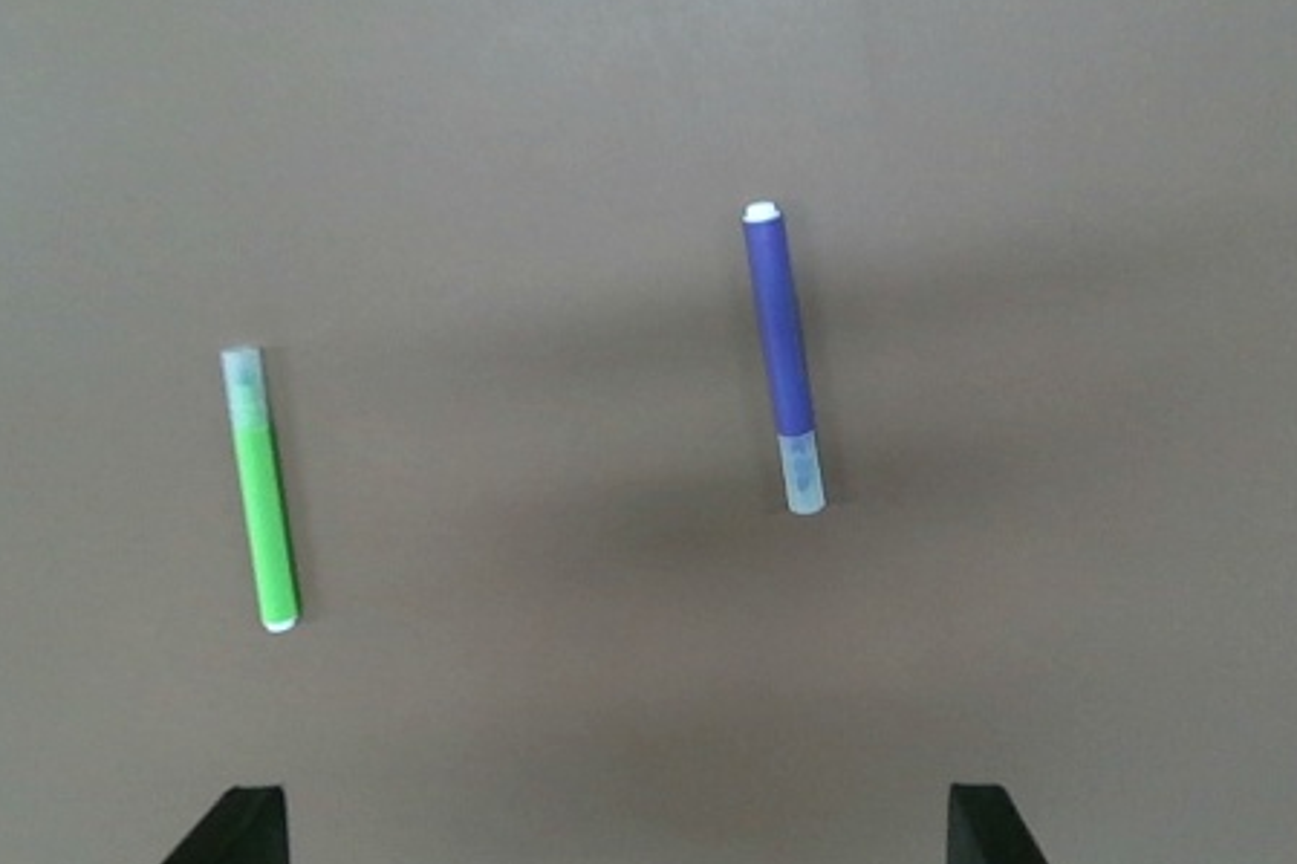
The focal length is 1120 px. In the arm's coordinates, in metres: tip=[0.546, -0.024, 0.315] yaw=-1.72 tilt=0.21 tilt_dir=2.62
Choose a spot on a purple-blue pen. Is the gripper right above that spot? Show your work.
Purple-blue pen: pixel (778, 348)
Going straight down, the gripper lands at: (725, 322)
Offset right in the picture ≈ 0.022 m
Offset up in the picture ≈ -0.010 m
Picture right, in the arm's axes = (cos(yaw), sin(yaw)) = (cos(-1.72), sin(-1.72)) = (-0.149, -0.989)
Picture up, in the arm's axes = (-sin(yaw), cos(yaw)) = (0.989, -0.149)
Move = offset right * picture right + offset up * picture up = 0.022 * (-0.149, -0.989) + (-0.010) * (0.989, -0.149) = (-0.013, -0.020) m
Target = tip + move = (0.546, -0.024) + (-0.013, -0.020) = (0.533, -0.044) m
Length of the move = sqrt((-0.013)^2 + (-0.020)^2) = 0.024 m
Lined up (within 0.02 m)? 0.024 >= 0.02, so no
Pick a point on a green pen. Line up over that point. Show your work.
Green pen: pixel (261, 489)
Going straight down, the gripper lands at: (725, 322)
Offset right in the picture ≈ -0.207 m
Offset up in the picture ≈ -0.075 m
Picture right, in the arm's axes = (cos(yaw), sin(yaw)) = (cos(-1.72), sin(-1.72)) = (-0.149, -0.989)
Picture up, in the arm's axes = (-sin(yaw), cos(yaw)) = (0.989, -0.149)
Move = offset right * picture right + offset up * picture up = -0.207 * (-0.149, -0.989) + (-0.075) * (0.989, -0.149) = (-0.043, 0.216) m
Target = tip + move = (0.546, -0.024) + (-0.043, 0.216) = (0.503, 0.192) m
Length of the move = sqrt((-0.043)^2 + 0.216^2) = 0.220 m
Already lined up (within 0.02 m)? 0.220 >= 0.02, so no
